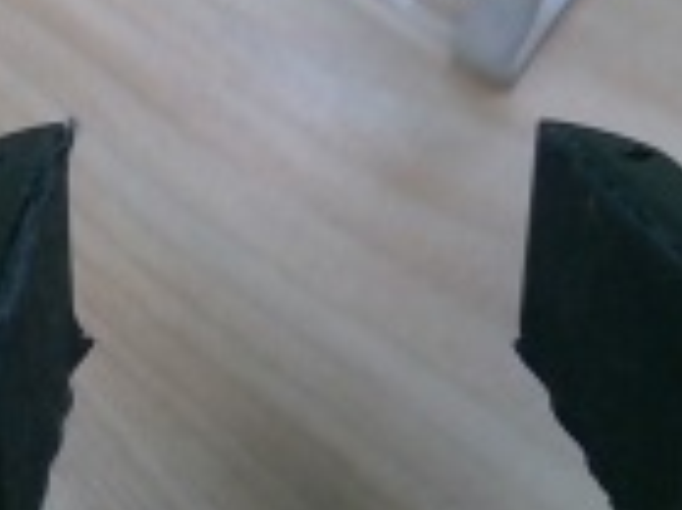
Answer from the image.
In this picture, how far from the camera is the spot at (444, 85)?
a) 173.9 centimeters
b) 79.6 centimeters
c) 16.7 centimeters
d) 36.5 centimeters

c

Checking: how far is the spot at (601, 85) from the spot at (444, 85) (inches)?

0.9 inches

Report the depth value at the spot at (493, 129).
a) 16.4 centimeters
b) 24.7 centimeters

a

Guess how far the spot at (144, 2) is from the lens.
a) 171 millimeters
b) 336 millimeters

a

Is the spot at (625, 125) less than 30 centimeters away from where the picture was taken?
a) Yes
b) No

a

